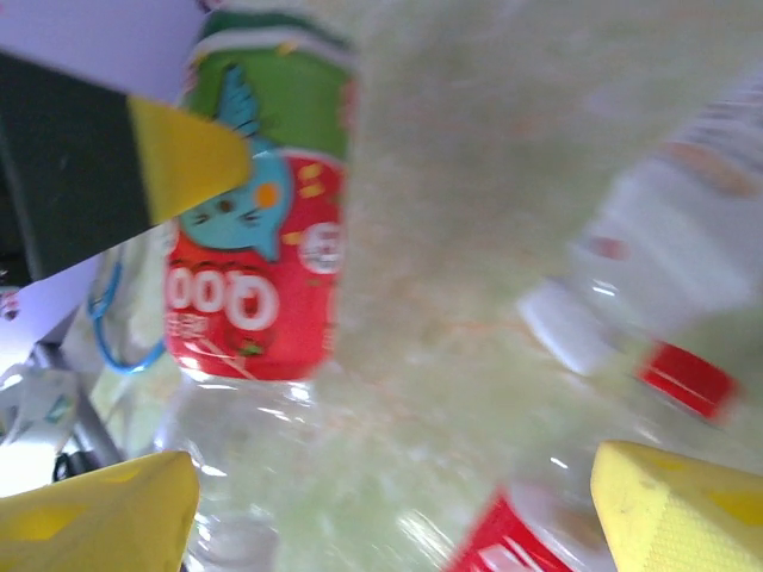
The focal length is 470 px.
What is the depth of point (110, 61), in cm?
54.0
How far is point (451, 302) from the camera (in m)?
0.269
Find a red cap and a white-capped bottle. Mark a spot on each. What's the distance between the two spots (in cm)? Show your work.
Red cap: pixel (686, 379), depth: about 16.2 cm
White-capped bottle: pixel (668, 238), depth: about 15.6 cm
Offset in the image plane: about 5.0 cm
Depth offset = 16.2 - 15.6 = 0.6 cm
Total distance = sqrt(offset in the image plane^2 + depth offset^2) = sqrt(5.0^2 + 0.6^2) = 5.0 cm
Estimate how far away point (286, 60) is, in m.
0.148
